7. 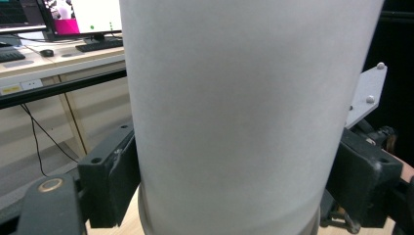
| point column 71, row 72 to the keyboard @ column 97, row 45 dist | 1.1 ft. |
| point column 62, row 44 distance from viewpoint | 4.9 ft. |
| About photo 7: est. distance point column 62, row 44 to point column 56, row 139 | 2.3 ft. |
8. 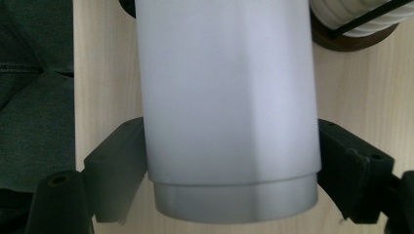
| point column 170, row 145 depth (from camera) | 0.2 ft. |
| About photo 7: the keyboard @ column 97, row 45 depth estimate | 4.8 ft. |
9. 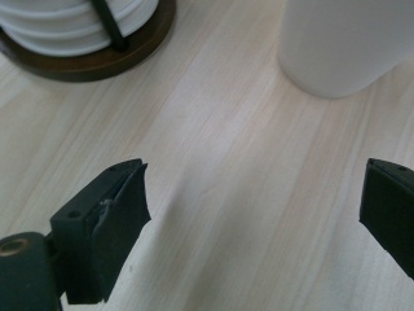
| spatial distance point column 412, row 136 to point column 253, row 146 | 0.3 ft. |
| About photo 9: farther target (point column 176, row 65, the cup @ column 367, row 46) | Point column 176, row 65. |
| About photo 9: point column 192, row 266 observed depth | 0.4 ft. |
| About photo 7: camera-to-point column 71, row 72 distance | 4.1 ft. |
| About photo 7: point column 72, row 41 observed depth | 5.2 ft. |
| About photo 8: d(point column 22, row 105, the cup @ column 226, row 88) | 1.0 ft. |
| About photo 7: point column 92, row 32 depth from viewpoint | 5.0 ft. |
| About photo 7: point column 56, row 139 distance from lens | 4.3 ft. |
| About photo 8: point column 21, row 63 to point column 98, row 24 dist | 0.5 ft. |
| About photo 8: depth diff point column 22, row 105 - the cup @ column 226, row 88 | 0.7 ft. |
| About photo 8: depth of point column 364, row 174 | 0.2 ft. |
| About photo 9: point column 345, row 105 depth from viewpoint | 0.5 ft. |
